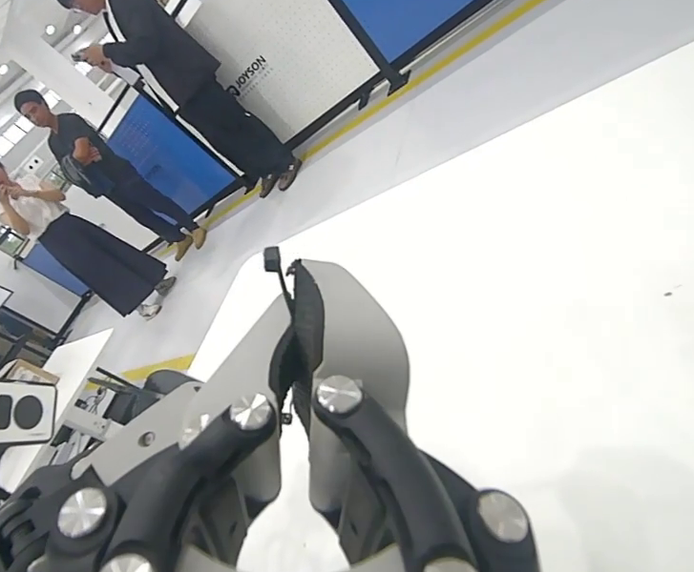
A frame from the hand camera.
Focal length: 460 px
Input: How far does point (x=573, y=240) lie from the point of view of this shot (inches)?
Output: Close to 12.5 in.
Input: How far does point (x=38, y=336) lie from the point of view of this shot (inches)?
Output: Close to 149.1 in.
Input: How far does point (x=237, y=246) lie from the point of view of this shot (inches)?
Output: Close to 106.7 in.
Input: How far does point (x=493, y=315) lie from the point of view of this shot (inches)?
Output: Close to 12.7 in.
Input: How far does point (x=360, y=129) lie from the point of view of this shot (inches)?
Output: Close to 95.0 in.
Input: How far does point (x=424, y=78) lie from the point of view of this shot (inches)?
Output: Close to 88.0 in.
